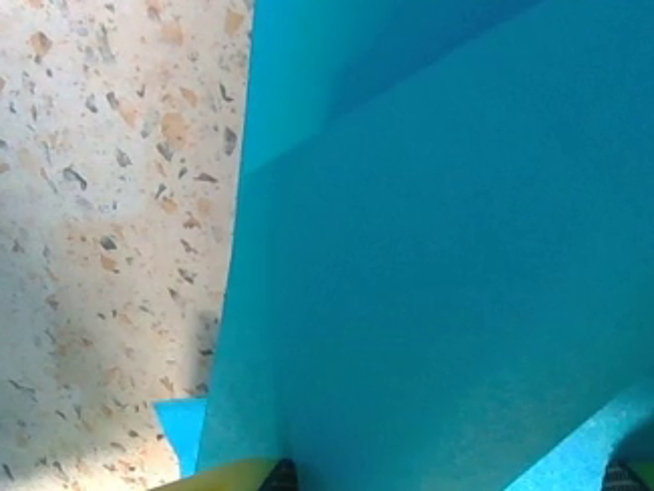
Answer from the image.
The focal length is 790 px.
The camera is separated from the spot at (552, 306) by 8 centimetres.
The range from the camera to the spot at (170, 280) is 12 centimetres.
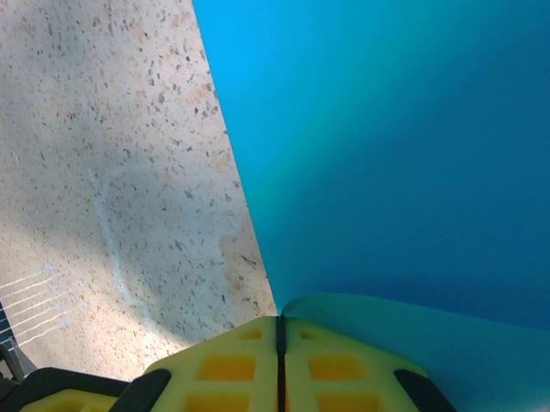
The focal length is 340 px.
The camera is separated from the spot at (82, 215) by 20 centimetres.
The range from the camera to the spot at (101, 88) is 14 centimetres.
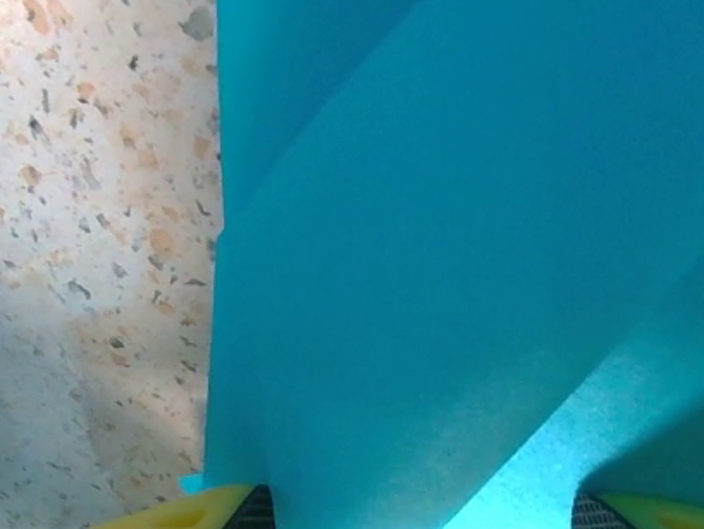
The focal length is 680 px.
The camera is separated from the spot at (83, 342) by 12 centimetres.
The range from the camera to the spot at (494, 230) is 7 centimetres.
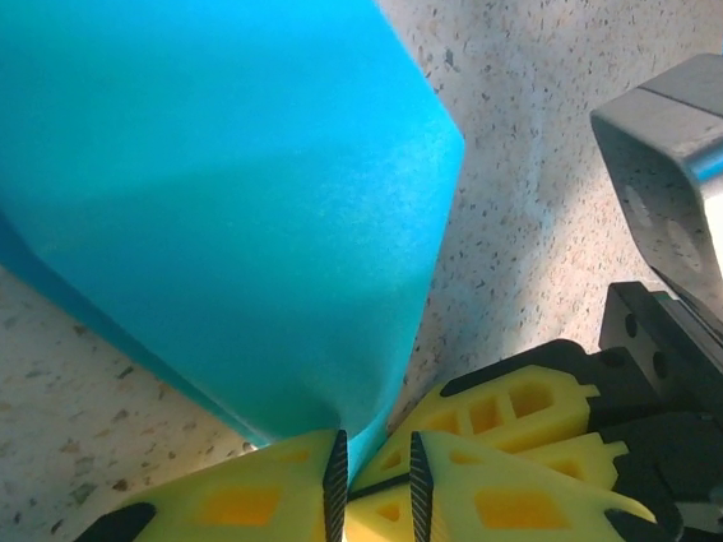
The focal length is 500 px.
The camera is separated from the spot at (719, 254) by 7 centimetres.
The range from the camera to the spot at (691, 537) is 10 centimetres.
